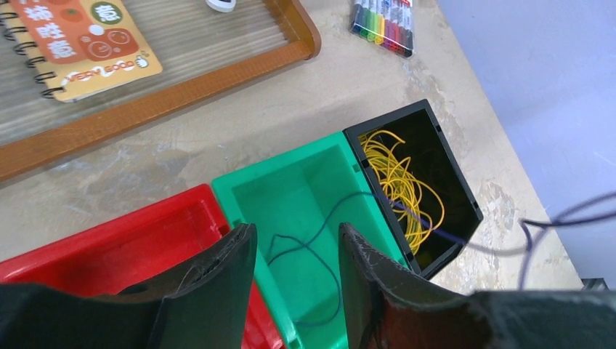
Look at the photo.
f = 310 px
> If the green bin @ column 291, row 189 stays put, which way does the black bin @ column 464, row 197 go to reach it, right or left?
left
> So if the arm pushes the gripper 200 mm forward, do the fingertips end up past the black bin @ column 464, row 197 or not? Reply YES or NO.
YES
